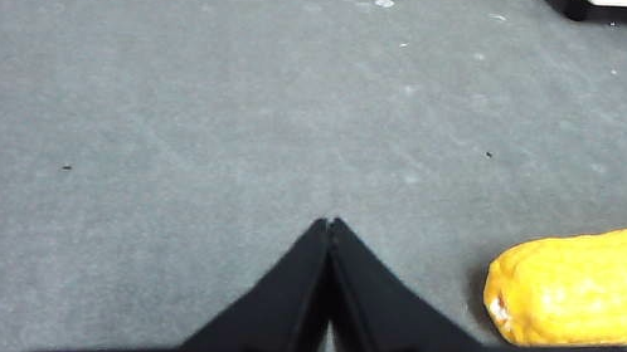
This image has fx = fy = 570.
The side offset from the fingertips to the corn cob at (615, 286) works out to 103 millimetres to the right.
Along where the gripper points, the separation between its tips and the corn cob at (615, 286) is 69 millimetres.
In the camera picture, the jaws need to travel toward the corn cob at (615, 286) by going down.
